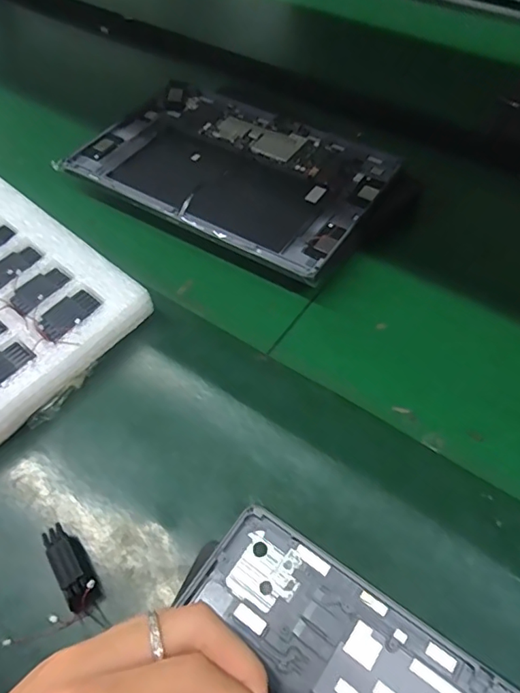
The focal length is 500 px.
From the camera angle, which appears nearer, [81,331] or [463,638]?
[463,638]

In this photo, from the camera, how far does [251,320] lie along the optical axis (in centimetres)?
36.4

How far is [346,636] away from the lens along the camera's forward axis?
23.2 cm

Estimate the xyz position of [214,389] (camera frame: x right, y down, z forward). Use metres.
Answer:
(-0.030, 0.028, 0.326)

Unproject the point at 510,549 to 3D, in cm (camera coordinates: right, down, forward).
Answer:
(13.4, 10.9, 26.9)

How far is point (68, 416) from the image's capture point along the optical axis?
0.326m

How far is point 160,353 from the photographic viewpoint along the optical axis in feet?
1.127

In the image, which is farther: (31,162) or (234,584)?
(31,162)

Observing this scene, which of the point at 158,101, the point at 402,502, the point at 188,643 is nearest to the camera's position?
the point at 188,643

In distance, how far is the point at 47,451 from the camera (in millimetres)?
313

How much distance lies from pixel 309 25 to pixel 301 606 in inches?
34.09

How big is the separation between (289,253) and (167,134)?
0.625ft

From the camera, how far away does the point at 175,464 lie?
11.75 inches

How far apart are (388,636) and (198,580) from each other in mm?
92

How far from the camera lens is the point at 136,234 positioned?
1.347ft

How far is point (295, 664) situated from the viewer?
226 millimetres

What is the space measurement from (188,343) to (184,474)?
0.301 ft

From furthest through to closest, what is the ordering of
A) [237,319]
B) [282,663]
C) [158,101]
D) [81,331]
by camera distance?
1. [158,101]
2. [237,319]
3. [81,331]
4. [282,663]

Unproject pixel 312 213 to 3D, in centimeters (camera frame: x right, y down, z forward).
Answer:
(4.2, -10.6, 40.0)

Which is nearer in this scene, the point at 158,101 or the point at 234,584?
the point at 234,584

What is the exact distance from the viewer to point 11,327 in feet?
1.081

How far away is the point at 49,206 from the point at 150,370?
0.243 meters

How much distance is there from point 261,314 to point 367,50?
0.603 metres
